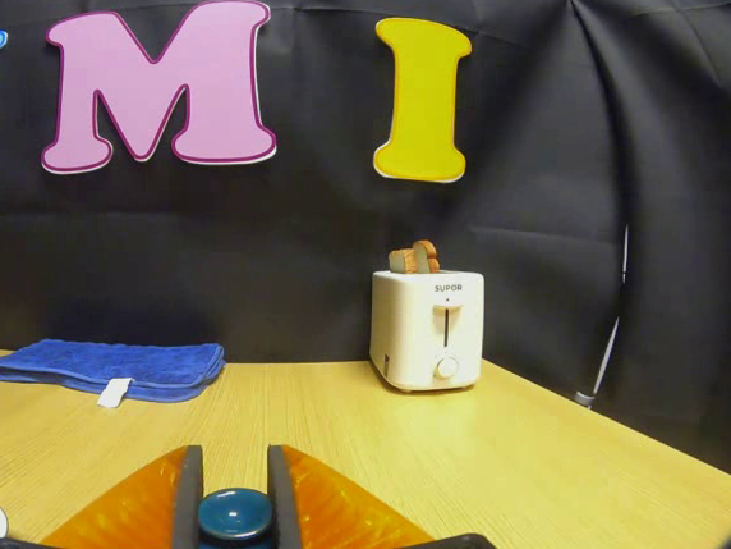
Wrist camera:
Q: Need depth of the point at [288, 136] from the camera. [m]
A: 0.598
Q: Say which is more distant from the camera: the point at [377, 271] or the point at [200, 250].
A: point at [377, 271]
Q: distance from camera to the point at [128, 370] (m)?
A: 0.502
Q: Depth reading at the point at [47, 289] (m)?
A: 0.548
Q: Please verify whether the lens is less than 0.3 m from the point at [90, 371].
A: no
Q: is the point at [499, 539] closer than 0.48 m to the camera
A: yes
